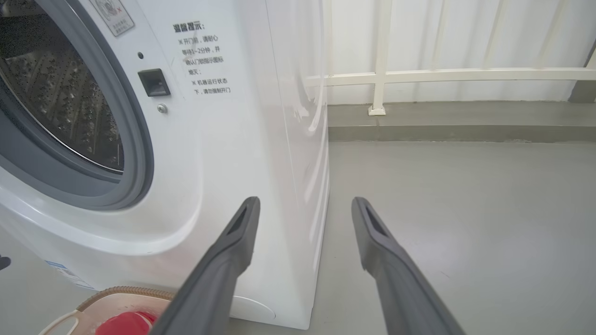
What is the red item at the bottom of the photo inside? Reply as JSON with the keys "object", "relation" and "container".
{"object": "red item", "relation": "in", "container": "light pink basket"}
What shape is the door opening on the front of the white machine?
Round
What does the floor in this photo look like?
It is a smooth, plain grey floor.
What's the range from the camera to the white railing at [445, 75]?
about 939 mm
Give the 3D distance separating the white railing at [445, 75] and point [171, 220].
about 1100 mm
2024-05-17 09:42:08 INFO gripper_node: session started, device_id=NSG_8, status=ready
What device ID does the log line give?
NSG_8
